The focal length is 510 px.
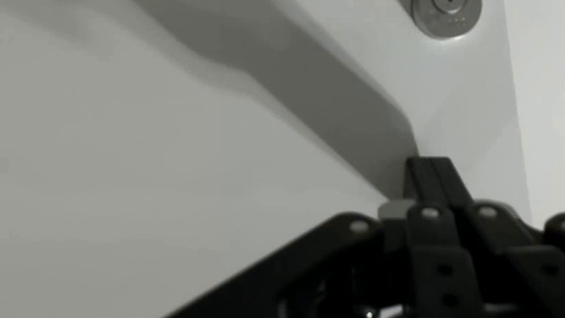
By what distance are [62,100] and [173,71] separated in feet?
0.113

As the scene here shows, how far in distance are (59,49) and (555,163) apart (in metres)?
0.259

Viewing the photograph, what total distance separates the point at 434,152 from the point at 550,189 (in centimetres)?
14.6

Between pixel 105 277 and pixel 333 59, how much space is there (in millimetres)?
104

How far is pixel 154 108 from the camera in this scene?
16.8 cm

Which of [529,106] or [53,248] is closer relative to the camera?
[53,248]

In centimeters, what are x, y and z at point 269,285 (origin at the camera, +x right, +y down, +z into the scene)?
(-0.2, 2.5, 10.0)

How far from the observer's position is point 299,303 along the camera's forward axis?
0.100m

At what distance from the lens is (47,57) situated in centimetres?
16.3

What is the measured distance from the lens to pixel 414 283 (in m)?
0.093

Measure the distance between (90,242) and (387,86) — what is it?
4.37 inches

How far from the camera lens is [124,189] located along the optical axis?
17.0 centimetres

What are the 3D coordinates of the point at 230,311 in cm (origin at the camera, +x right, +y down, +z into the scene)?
(-0.9, 2.7, 9.5)

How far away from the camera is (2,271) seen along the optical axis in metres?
0.168

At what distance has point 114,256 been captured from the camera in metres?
0.172

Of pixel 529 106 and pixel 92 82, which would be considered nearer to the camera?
pixel 92 82

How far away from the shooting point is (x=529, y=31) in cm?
27.2

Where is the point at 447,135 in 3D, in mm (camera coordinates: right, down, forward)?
(60, -9, 180)

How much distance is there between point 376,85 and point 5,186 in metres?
0.122

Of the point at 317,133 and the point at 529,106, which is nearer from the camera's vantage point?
the point at 317,133

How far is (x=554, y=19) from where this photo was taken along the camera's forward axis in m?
0.274
